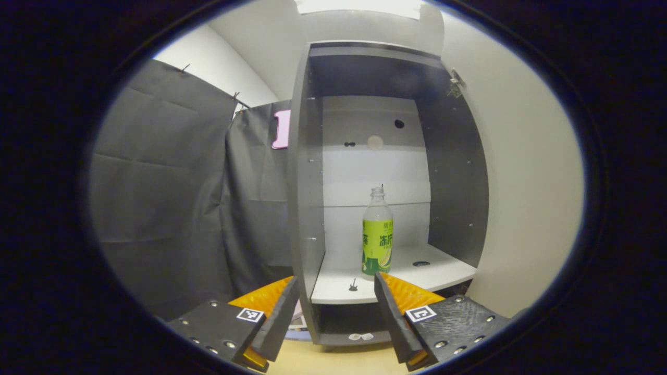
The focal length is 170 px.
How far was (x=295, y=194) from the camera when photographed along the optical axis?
0.22 metres

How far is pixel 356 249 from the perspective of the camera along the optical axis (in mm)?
489

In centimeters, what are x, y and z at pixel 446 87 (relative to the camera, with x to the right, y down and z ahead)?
(28.8, -29.9, 27.1)

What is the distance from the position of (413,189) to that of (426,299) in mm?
459

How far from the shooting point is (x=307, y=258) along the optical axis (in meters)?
0.25

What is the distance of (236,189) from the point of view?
0.80 metres

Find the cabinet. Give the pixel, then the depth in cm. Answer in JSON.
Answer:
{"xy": [302, 208], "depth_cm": 24.1}

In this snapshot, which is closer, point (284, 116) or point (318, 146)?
point (318, 146)

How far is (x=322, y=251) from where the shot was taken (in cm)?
42.3

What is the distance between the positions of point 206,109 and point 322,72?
829 millimetres

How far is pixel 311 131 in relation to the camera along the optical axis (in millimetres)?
326

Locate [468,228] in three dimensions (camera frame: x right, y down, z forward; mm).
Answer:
(302, 99, 275)

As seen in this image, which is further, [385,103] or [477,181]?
[385,103]

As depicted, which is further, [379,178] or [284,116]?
[284,116]

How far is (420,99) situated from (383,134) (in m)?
0.22

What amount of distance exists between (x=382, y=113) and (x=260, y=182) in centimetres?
68.6

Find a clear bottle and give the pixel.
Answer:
(377, 234)

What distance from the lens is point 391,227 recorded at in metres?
0.30

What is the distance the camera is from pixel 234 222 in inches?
30.82
